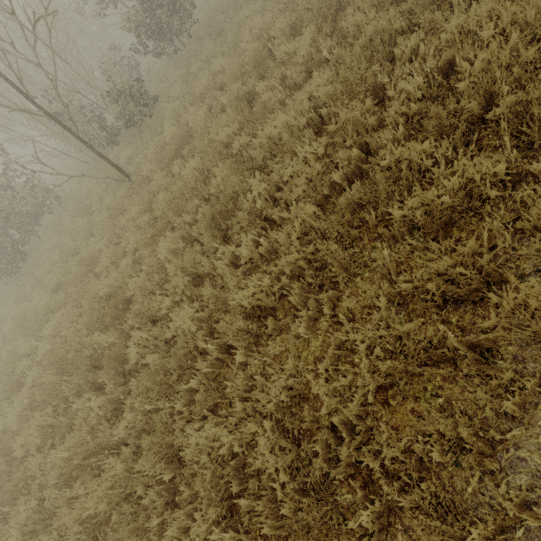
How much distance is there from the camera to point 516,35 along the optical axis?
2671 mm

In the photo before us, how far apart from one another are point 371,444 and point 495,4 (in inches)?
205

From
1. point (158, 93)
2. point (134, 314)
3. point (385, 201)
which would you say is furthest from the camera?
point (158, 93)

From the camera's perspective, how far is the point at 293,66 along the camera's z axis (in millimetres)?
5910

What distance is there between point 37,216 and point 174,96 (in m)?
8.64

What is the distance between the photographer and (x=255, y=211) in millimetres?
4464

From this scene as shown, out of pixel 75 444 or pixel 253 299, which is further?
pixel 75 444

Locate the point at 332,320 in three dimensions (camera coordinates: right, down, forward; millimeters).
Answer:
(712, 568, 3296)

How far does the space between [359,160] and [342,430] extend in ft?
10.7

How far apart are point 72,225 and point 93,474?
423 inches

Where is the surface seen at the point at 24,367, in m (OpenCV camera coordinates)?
(-6.51, 2.55, 7.43)

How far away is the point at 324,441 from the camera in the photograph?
109 inches

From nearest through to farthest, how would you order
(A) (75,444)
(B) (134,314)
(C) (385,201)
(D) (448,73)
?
(C) (385,201), (D) (448,73), (A) (75,444), (B) (134,314)

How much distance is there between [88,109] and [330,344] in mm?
14724

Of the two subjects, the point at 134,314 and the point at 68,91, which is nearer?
the point at 134,314

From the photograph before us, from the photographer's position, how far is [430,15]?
13.6 ft

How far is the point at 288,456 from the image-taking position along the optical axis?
8.63 feet

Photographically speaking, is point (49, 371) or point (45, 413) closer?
point (45, 413)

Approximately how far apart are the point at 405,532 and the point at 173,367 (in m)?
2.98

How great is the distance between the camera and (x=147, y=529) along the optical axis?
335 centimetres

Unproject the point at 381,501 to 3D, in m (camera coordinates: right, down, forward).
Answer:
(0.89, 1.86, 2.35)

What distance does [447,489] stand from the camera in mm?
2138

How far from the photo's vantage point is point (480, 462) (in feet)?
6.37
